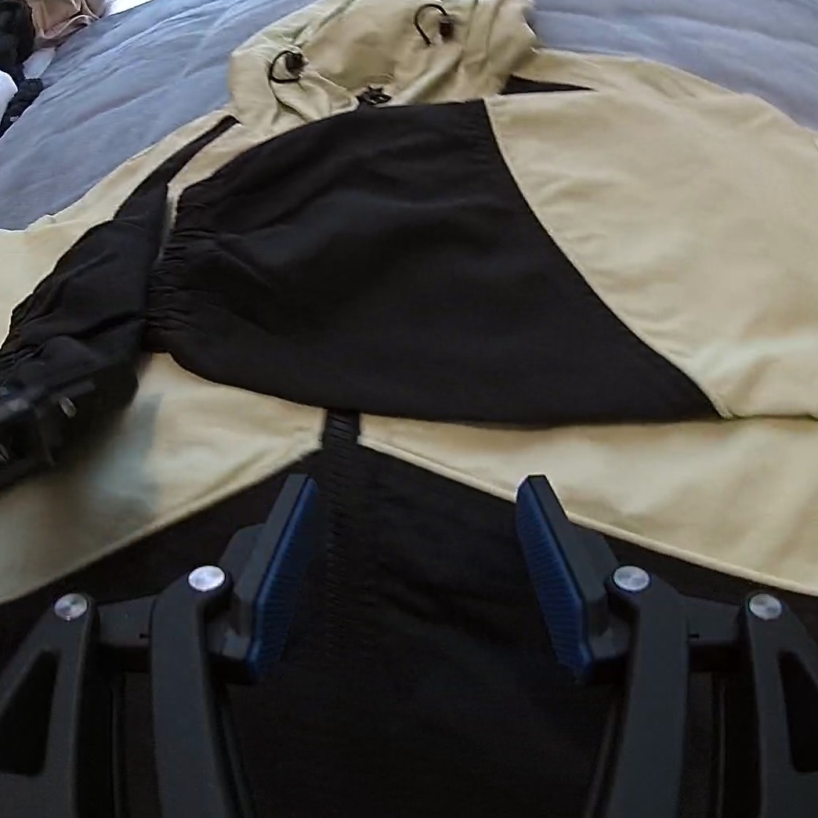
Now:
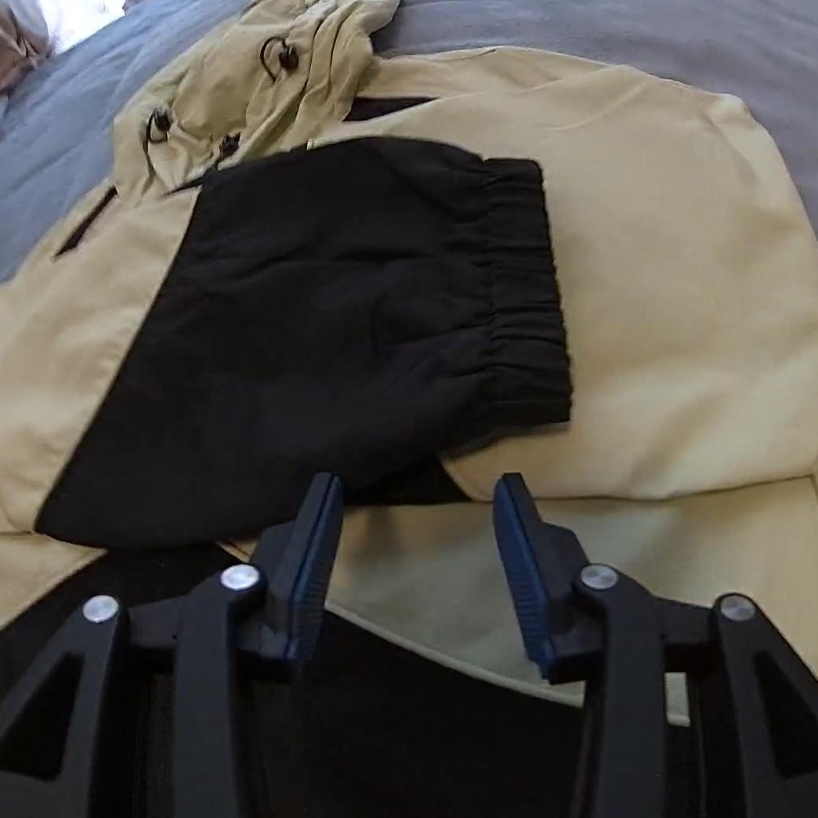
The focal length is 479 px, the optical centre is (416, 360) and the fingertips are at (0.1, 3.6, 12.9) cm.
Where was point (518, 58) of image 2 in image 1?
[663, 72]
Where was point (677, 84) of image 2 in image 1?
[788, 118]
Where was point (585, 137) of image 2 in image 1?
[735, 146]
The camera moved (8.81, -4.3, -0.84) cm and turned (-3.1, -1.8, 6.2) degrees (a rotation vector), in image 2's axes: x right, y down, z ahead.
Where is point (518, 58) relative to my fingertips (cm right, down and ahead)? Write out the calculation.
In image 1: (663, 72)
Lens distortion: too large to triangulate
Depth by eye ≈ 23.8 cm
Right of the camera ≈ 6.0 cm
Down from the camera ≈ -17.8 cm
Offset = (right, down, depth) - fingertips = (6.0, -17.8, 23.8) - (0.1, 3.6, 12.9) = (5.9, -21.4, 10.9) cm
Is that point where the fingertips would close? no
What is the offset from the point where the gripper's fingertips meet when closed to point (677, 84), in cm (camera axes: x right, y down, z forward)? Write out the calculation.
In image 1: (788, 118)
Lens distortion: too large to triangulate
Depth by eye ≈ 20.4 cm
Right of the camera ≈ 14.4 cm
Down from the camera ≈ -15.3 cm
Offset = (right, down, depth) - fingertips = (14.4, -15.3, 20.4) - (0.1, 3.6, 12.9) = (14.3, -18.9, 7.5) cm
Is that point where the fingertips would close? no
